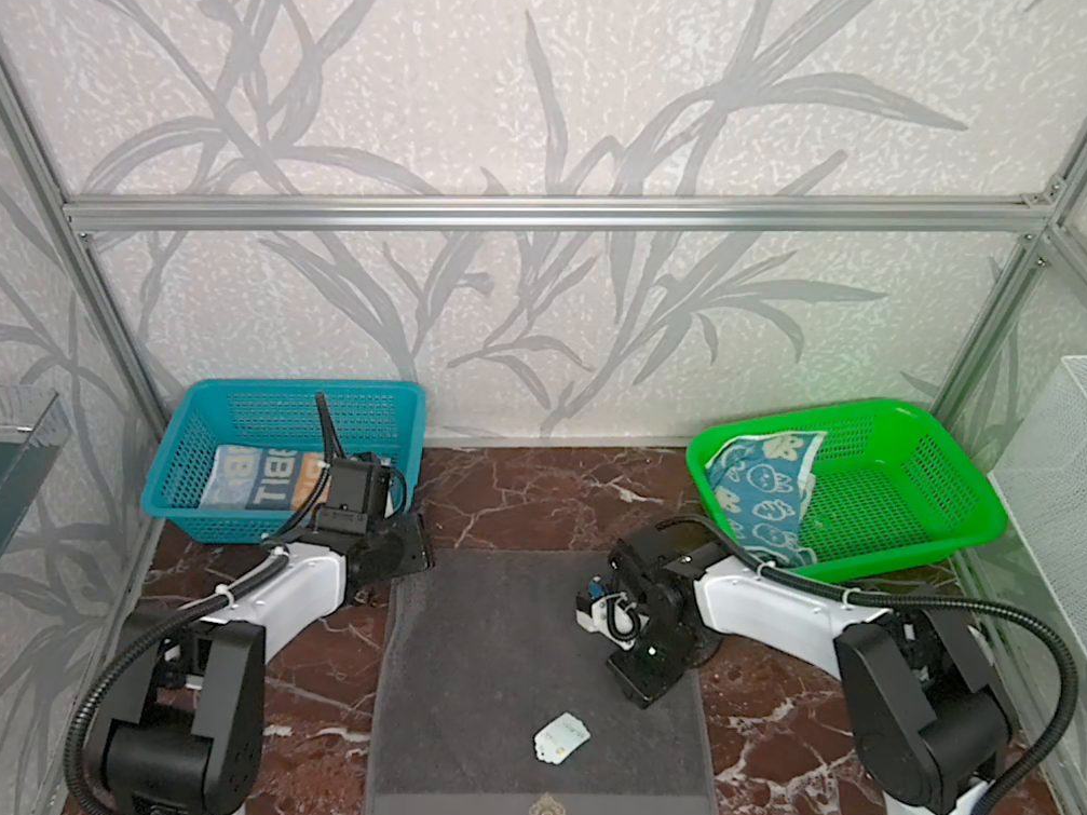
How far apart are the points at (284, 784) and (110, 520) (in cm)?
48.0
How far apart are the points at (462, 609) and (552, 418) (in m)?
0.372
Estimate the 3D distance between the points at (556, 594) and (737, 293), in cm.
47.8
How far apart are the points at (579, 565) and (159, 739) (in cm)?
65.3
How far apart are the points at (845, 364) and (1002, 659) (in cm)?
46.0
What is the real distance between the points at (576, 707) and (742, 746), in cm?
19.7
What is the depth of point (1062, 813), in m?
0.895
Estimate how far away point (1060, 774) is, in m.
0.953
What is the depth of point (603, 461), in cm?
121.8
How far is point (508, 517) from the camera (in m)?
1.157
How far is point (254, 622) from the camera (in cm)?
55.5
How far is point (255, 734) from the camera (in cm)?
54.1
